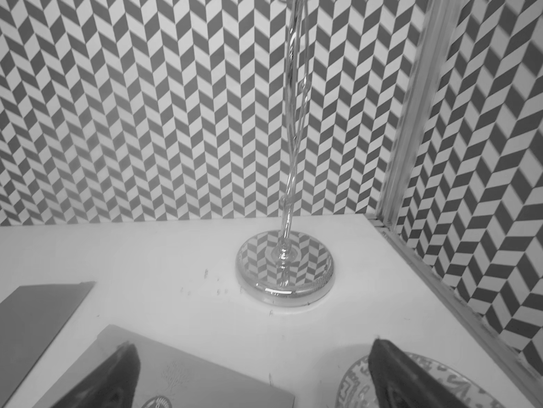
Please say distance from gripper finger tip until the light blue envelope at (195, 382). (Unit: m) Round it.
I estimate 0.15 m.
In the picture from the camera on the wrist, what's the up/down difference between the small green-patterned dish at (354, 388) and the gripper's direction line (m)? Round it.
That's 0.13 m down, gripper frame.
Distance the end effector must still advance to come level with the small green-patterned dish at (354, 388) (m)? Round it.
0.06 m forward.
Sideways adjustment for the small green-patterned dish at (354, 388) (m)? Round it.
0.10 m to the right to line up with the small green-patterned dish at (354, 388).
